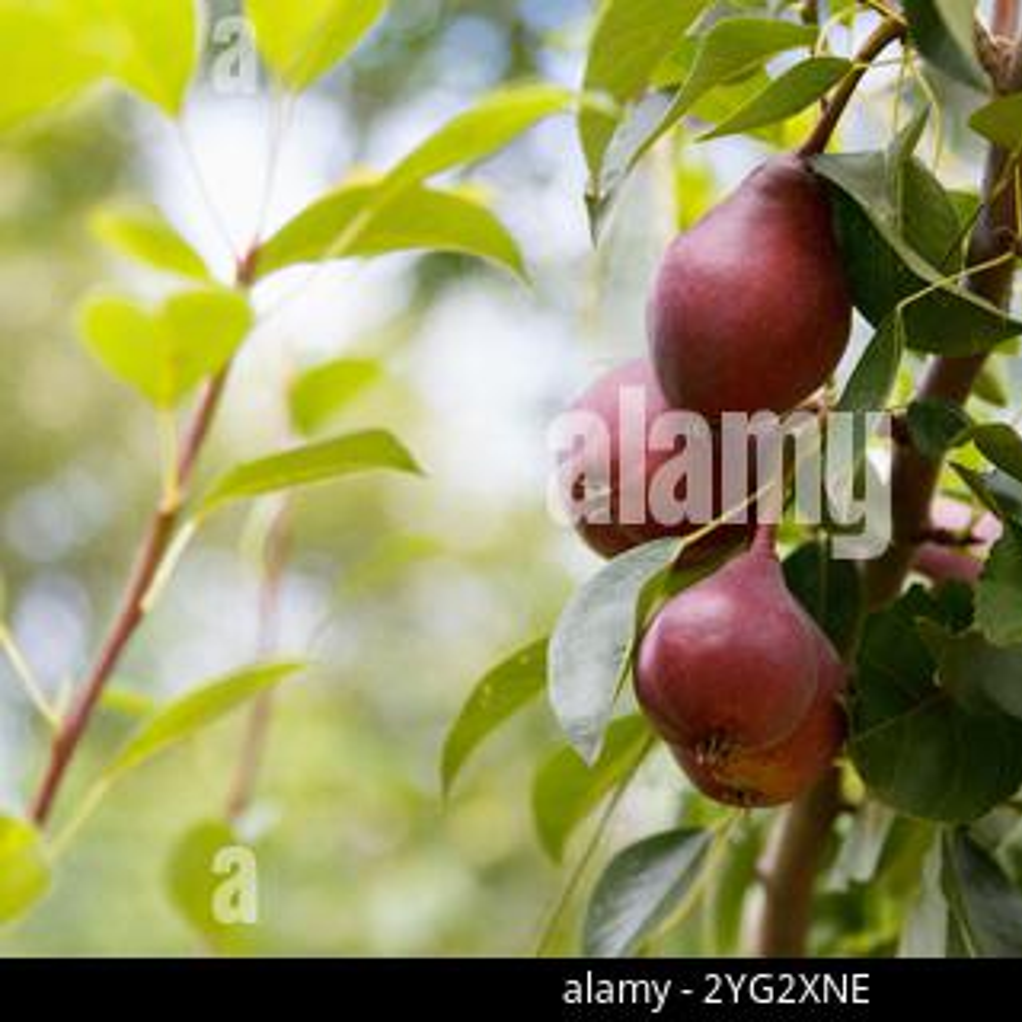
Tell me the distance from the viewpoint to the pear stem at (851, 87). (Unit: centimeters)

Roughly 89.6cm.

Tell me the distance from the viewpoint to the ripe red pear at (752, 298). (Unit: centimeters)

Roughly 86.3cm.

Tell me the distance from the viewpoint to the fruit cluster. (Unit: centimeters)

Roughly 87.1cm.

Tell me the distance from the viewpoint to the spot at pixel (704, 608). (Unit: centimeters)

Roughly 88.8cm.

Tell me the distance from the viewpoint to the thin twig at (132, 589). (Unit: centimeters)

Roughly 110.9cm.

